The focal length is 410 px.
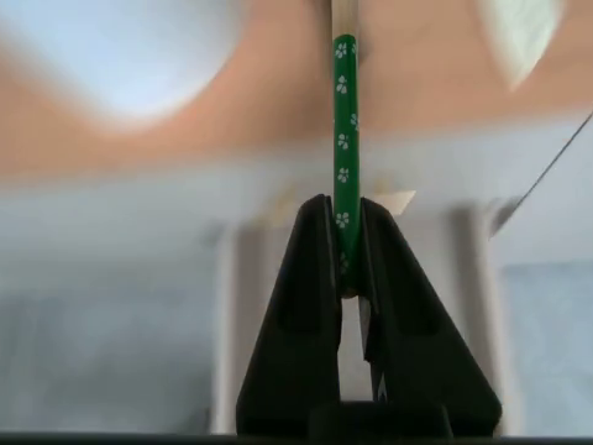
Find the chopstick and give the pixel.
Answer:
(344, 111)

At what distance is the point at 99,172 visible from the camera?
32.9cm

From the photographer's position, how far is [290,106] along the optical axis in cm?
29.7

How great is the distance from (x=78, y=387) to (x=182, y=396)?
0.330 meters

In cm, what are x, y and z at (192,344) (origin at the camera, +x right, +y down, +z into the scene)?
(-27.1, 31.8, 106.4)

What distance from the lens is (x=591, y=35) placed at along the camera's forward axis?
257mm

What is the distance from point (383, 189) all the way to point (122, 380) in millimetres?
1019

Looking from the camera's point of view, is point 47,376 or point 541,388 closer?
point 541,388

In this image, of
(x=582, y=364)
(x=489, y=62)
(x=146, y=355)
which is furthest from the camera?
(x=146, y=355)

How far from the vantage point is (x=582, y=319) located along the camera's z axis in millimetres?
820

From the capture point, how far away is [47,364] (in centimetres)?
118.4

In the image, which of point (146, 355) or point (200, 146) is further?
point (146, 355)

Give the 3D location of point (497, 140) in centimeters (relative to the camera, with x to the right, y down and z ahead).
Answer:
(14.8, -6.1, 29.0)

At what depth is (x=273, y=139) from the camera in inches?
11.55

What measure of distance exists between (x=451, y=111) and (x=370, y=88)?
59mm

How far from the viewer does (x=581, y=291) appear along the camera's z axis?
0.837 meters

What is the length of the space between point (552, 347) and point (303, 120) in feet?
2.718

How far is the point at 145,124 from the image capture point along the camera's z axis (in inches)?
12.74
